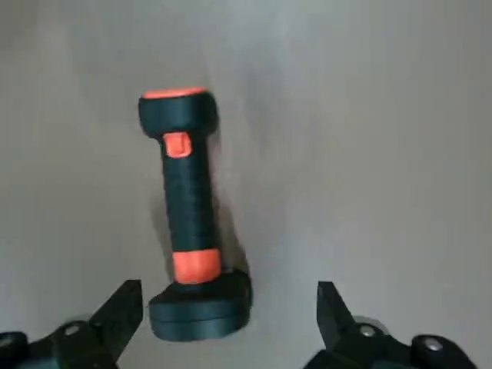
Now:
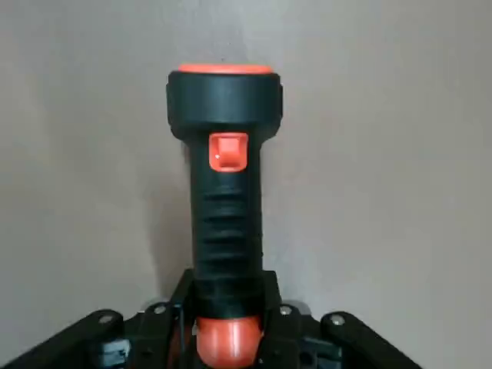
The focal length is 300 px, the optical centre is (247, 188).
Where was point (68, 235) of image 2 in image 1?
[129, 222]
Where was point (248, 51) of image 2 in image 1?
[266, 87]
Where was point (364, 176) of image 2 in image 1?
[356, 181]
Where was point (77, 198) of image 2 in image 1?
[137, 195]
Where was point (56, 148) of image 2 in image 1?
[124, 158]
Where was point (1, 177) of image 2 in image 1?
[85, 179]
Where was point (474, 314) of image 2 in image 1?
[451, 296]
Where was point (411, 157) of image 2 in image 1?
[395, 166]
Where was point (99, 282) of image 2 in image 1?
[151, 259]
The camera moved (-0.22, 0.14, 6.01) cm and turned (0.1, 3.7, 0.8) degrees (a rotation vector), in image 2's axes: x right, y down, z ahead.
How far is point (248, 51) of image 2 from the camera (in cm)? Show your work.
Same point in image 1: (266, 87)
Lens distortion: small
Corrected for the turn = (266, 87) rotated by (-0.1, -3.7, -0.8) degrees = (245, 88)
Parallax in y = 88 − 51 = 37 px
Pixels from centre = 88 − 188 = -100 px
Depth = (focal length × move down − pixels from centre × move ahead) / parallax = (300 × 0.14 − (-100) × 6.01) / 37 = (42 − (-601)) / 37 = 643 / 37 = 17.4 cm
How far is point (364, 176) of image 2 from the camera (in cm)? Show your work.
Same point in image 1: (356, 181)
Lens distortion: small
Corrected for the turn = (356, 181) rotated by (-0.1, -3.7, -0.8) degrees = (334, 180)
Parallax in x = 334 − 364 = -30 px
Pixels from centre = 334 − 247 = 87 px
Depth = (focal length × move right − pixels from centre × move ahead) / parallax = (300 × (-0.22) − 87 × 6.01) / (-30) = (-66 − 522.87) / (-30) = -588.87 / (-30) = 19.6 cm
